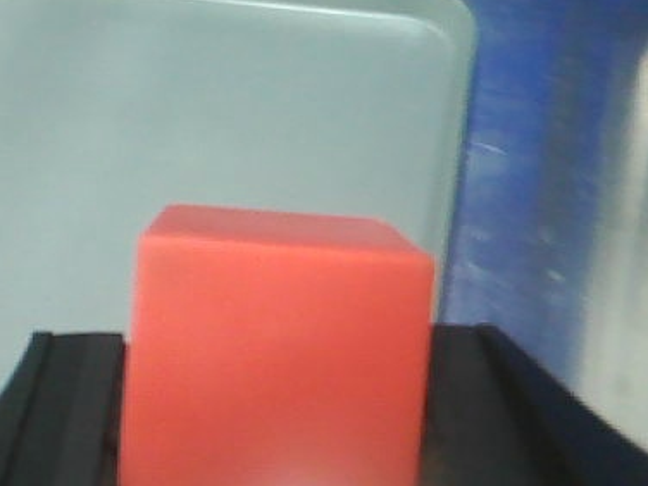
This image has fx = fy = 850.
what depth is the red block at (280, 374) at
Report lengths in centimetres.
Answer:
9.6 cm
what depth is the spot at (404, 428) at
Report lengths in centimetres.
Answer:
9.9 cm
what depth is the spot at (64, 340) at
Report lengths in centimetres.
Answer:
10.7 cm
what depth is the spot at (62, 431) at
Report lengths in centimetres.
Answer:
9.1 cm
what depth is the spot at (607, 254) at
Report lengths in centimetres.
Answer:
32.5 cm
